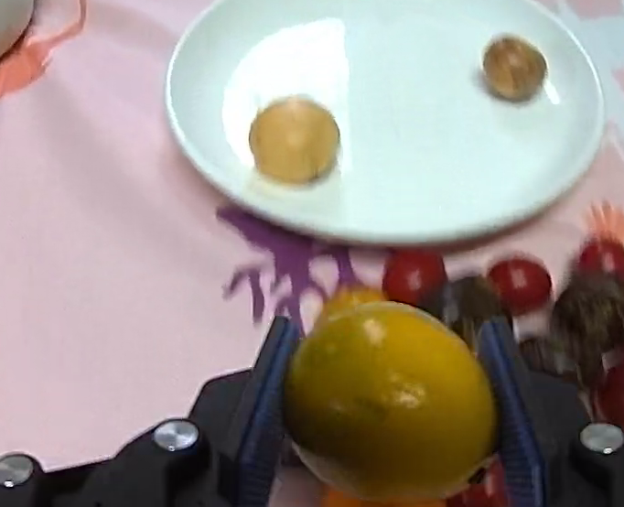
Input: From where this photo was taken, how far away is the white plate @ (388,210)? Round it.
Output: That's 28 centimetres.
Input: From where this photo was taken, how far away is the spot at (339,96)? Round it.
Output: That's 33 centimetres.
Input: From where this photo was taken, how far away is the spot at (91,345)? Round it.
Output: That's 25 centimetres.
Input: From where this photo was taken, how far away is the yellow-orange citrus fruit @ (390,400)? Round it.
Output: That's 9 centimetres.
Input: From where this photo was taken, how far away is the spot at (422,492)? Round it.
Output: That's 10 centimetres.
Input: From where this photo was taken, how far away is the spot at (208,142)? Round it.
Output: That's 29 centimetres.
